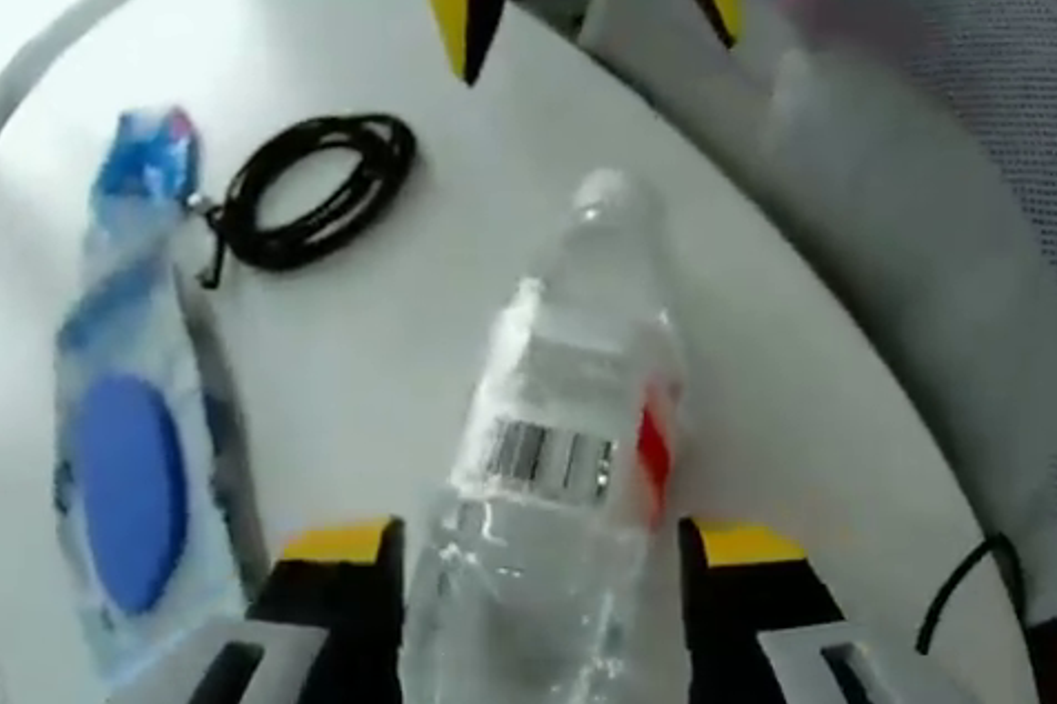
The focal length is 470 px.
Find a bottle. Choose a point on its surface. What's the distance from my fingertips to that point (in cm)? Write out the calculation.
Where the fingertips would meet: pixel (528, 505), depth ≈ 12.4 cm
Bottle: pixel (522, 602), depth ≈ 8.9 cm
Forward = object depth - fingertip depth = 8.9 - 12.4 = -3.5 cm
Right of the fingertips ≈ -0.1 cm
Down from the fingertips ≈ 1.0 cm
Straight-line distance = sqrt(forward^2 + right^2 + down^2) = sqrt((-3.5)^2 + (-0.1)^2 + 1.0^2) = 3.6 cm
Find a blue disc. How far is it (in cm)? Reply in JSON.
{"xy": [143, 436], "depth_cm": 13.9}
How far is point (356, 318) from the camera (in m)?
0.18
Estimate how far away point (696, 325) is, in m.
0.17
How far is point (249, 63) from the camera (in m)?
0.31
